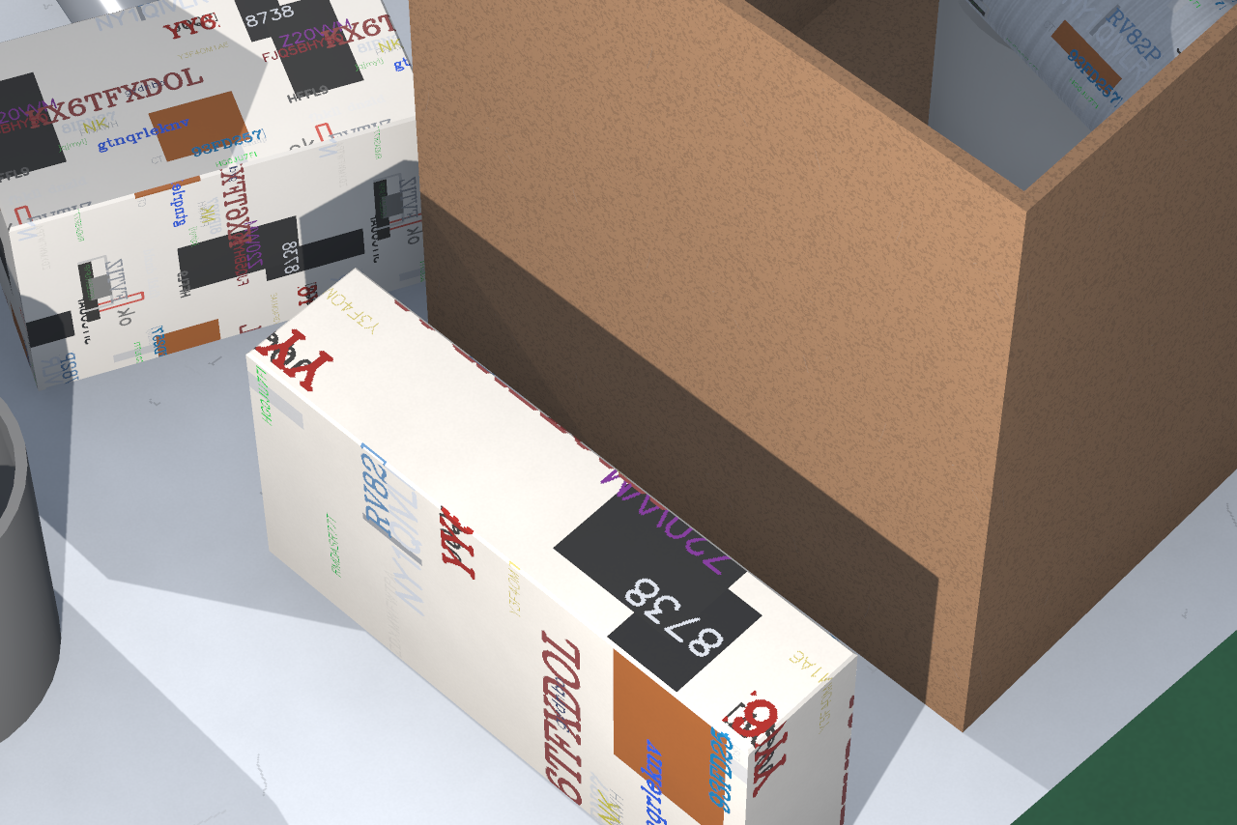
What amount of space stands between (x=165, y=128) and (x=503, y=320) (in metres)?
0.107

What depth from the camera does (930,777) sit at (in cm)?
111.1

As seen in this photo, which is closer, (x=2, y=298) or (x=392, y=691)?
(x=392, y=691)

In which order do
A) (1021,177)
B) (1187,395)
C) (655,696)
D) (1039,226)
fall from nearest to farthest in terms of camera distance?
(1039,226) → (655,696) → (1187,395) → (1021,177)

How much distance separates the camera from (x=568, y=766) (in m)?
1.094

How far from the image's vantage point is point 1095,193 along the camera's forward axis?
968mm

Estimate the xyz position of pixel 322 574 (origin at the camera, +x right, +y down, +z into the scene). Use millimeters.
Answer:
(-80, 44, 1136)

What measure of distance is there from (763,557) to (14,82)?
24.5 centimetres

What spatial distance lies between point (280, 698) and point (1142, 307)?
0.850 feet

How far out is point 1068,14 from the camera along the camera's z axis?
3.622ft

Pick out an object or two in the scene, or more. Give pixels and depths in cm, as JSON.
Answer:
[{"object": "box", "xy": [539, 580], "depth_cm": 103.9}]

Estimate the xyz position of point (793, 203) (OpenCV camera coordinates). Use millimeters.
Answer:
(42, -51, 1013)

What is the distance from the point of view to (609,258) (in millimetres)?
1097

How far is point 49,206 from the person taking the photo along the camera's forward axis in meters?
1.133

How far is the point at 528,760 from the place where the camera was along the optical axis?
3.647 ft

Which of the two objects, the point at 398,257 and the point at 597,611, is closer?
the point at 597,611

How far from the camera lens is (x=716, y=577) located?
103.9 cm

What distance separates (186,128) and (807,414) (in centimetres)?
20.0
